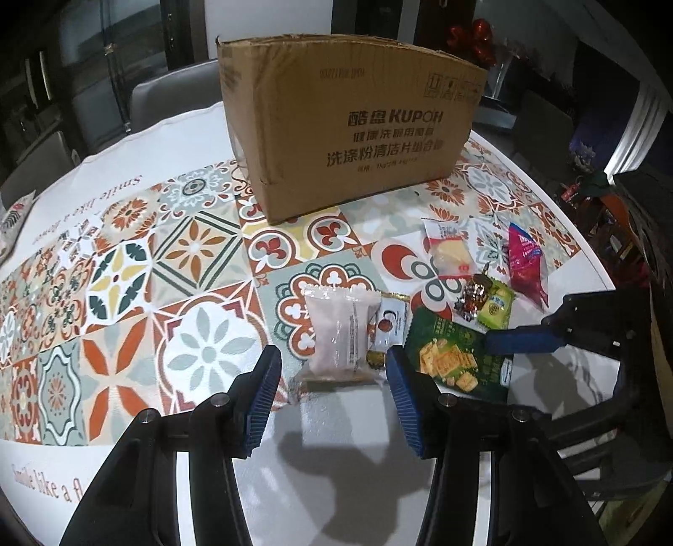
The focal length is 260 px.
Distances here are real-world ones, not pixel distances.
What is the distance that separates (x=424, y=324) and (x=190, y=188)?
27.7cm

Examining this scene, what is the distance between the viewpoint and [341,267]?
7.90 inches

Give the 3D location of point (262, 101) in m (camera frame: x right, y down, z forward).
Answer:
(-0.042, -0.111, 0.123)

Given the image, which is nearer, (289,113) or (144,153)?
(289,113)

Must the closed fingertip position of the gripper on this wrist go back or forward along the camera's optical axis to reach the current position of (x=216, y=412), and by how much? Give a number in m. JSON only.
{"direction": "back", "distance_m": 0.061}

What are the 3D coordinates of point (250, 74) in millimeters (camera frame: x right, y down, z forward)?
(-48, -123, 107)

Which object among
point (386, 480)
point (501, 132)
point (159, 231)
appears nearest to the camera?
point (386, 480)

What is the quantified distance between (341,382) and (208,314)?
105 mm

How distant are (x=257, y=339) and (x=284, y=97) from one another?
0.518 feet

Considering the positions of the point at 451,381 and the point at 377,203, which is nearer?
the point at 451,381

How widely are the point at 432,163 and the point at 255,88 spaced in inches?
8.01

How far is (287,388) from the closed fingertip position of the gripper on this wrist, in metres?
0.045

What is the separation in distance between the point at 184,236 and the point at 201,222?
0.021m

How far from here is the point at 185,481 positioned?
0.356 ft

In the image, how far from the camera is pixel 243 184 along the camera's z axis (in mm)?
253

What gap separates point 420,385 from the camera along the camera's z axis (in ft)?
0.286

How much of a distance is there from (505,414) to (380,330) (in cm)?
10.4

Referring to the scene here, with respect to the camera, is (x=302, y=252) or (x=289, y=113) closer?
(x=289, y=113)

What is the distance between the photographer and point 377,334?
6.39 inches

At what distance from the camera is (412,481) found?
120mm

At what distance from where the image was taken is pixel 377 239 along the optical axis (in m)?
0.219

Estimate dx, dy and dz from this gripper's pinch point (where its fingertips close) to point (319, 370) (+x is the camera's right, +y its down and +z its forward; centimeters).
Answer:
(-0.7, 1.2, 0.5)

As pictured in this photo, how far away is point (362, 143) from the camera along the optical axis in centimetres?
18.5

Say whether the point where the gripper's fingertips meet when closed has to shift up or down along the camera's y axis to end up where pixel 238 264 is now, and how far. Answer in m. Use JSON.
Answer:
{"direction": "up", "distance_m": 0.051}

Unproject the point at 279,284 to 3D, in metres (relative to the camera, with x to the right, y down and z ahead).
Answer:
(-0.040, 0.000, 0.189)

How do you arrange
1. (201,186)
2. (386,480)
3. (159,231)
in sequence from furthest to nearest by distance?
(201,186) > (159,231) > (386,480)

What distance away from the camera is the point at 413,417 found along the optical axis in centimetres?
7.5
